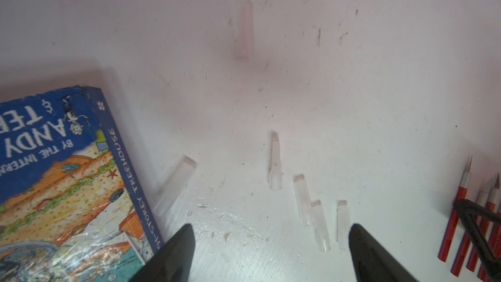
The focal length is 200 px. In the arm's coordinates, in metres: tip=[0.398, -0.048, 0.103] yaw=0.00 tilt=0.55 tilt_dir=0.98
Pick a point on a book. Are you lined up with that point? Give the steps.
Book: pixel (75, 237)
Going straight down, the gripper lands at: (240, 182)
Offset right in the picture ≈ -0.108 m
Offset up in the picture ≈ -0.015 m
Picture right, in the arm's axes = (cos(yaw), sin(yaw)) = (cos(0.00), sin(0.00)) = (1.000, 0.000)
Picture up, in the arm's axes = (-sin(yaw), cos(yaw)) = (0.000, 1.000)
Move = offset right × picture right + offset up × picture up = -0.108 × (1.000, 0.000) + (-0.015) × (0.000, 1.000) = (-0.108, -0.015) m
New position = tip + move = (0.398, -0.048) + (-0.108, -0.015) = (0.290, -0.063) m
Distance to move = √((-0.108)² + (-0.015)²) = 0.109 m
Lined up (within 0.02 m)? 0.109 ≥ 0.02, so no
